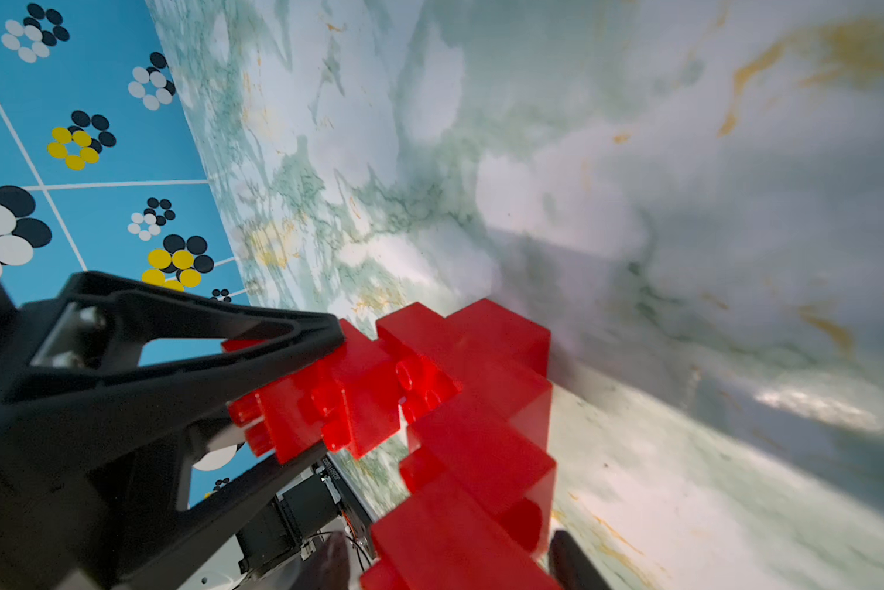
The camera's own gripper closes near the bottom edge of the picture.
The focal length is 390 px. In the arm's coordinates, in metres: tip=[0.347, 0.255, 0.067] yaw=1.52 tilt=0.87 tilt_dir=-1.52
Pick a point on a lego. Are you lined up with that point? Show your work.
Lego: at (465, 443)
Where the gripper would land if lowered straight down: (578, 435)
Gap right in the picture ≈ -0.004 m
Gap up in the picture ≈ 0.025 m, after correcting for the viewing angle (in raw pixels, the point is below the landing spot)
Picture right, in the arm's axes = (cos(yaw), sin(yaw)) = (cos(1.52), sin(1.52)) = (0.051, 0.999)
Picture up, in the arm's axes = (-sin(yaw), cos(yaw)) = (-0.999, 0.051)
Move = gap right × picture right + gap up × picture up = -0.004 × (0.051, 0.999) + 0.025 × (-0.999, 0.051) = (-0.025, -0.003) m
Goal = tip + move = (0.347, 0.255) + (-0.025, -0.003) = (0.322, 0.252) m
Length of the move = √((-0.025)² + (-0.003)²) = 0.025 m
Lined up (within 0.02 m)? 0.025 ≥ 0.02, so no
